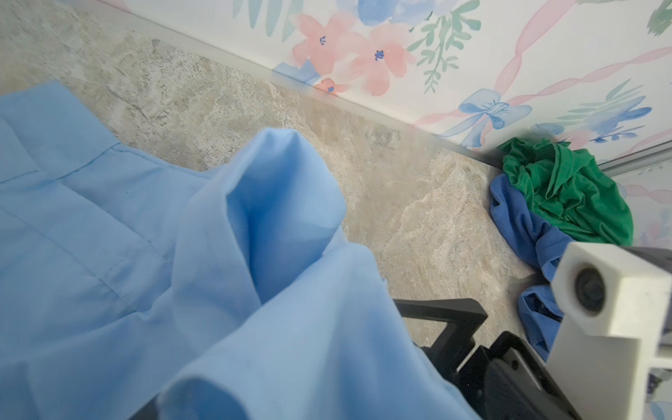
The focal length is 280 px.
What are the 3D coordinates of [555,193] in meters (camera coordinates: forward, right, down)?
(0.524, 0.423, -0.030)

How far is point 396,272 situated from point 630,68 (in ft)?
1.436

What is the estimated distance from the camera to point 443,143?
0.480 meters

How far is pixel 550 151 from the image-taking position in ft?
1.589

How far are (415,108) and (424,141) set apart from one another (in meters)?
0.048

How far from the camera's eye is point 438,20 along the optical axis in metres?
0.290

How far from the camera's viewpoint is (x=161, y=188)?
0.680 feet

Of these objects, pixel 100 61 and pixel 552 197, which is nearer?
pixel 100 61

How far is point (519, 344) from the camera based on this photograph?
0.170m

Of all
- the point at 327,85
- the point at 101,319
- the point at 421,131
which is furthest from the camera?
the point at 421,131

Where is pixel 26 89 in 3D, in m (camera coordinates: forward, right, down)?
(0.188, -0.193, -0.071)

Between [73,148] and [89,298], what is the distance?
0.300 feet

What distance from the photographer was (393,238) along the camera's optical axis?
0.337 meters

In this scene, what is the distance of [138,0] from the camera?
0.793 feet

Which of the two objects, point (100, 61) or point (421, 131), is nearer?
point (100, 61)

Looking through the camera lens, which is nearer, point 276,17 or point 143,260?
point 143,260

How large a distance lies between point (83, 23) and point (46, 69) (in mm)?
45

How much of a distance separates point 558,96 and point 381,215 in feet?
1.160

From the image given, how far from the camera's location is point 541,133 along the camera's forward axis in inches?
20.84

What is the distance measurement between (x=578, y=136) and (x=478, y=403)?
2.013 feet

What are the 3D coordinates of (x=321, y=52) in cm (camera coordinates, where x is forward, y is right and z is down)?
(31.0, -1.5, -16.0)

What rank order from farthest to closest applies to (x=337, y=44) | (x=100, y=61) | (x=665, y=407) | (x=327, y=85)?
1. (x=665, y=407)
2. (x=327, y=85)
3. (x=337, y=44)
4. (x=100, y=61)

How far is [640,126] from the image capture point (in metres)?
0.536
